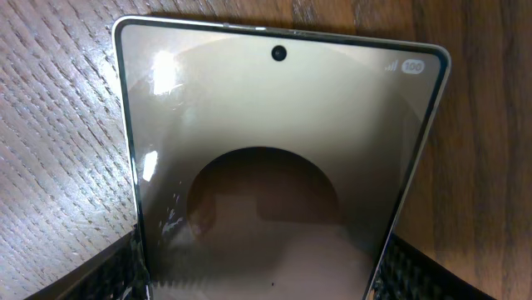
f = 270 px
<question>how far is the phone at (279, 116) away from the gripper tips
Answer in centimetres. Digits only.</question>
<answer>4.9</answer>
